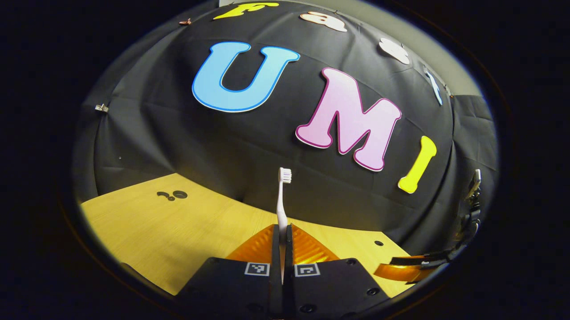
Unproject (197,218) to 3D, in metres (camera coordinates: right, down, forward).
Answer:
(-0.255, 0.185, 0.337)

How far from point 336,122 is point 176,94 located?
600mm

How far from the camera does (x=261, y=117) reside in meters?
0.408

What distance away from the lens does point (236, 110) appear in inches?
15.44

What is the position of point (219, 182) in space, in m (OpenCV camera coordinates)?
(-0.245, 0.084, 0.499)

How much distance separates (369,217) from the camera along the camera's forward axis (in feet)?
1.759

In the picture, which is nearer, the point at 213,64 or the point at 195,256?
the point at 195,256

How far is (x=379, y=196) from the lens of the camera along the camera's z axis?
496 mm

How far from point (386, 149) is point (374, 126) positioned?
0.380 ft

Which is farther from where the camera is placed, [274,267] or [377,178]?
[377,178]

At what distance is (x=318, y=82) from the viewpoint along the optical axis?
374 millimetres

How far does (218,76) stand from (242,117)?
197 mm

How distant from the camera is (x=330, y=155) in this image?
0.443 meters

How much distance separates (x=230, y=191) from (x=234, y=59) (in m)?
0.554

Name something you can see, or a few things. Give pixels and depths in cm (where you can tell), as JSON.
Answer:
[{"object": "toothbrush", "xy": [282, 200]}, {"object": "square black-and-white coded tag", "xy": [257, 269], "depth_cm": 5.8}]

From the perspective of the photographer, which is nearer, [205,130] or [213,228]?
[213,228]

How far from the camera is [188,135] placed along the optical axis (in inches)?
16.69

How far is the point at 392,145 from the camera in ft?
1.408
